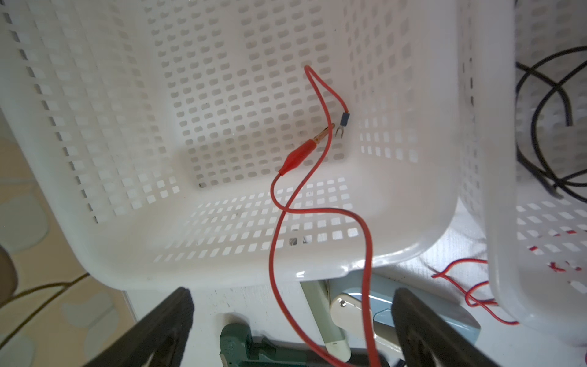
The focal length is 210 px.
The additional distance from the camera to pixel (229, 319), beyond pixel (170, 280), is 5.5 inches.
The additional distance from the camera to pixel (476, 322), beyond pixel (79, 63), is 1.6 inches.
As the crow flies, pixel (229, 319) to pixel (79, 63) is 12.2 inches.
